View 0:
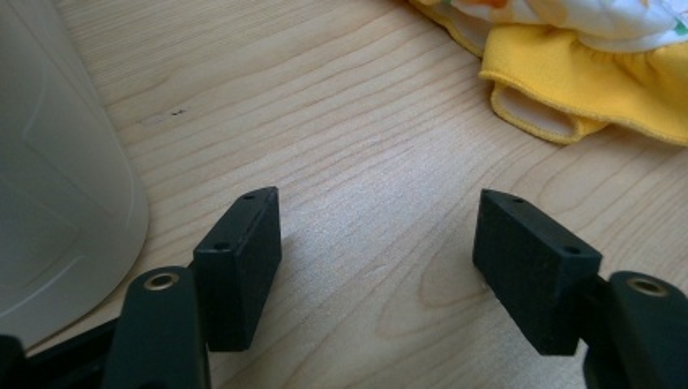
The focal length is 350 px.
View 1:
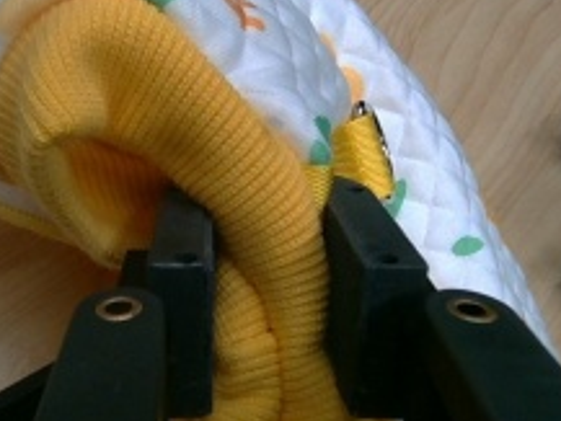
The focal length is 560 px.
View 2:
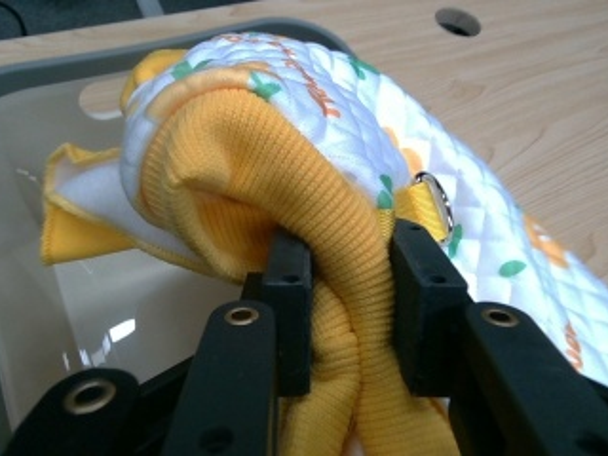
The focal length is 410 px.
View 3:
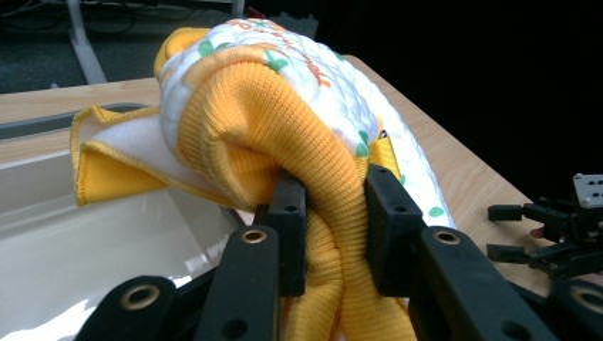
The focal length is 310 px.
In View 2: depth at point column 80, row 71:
19.3 cm
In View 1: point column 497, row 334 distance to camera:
6.9 cm
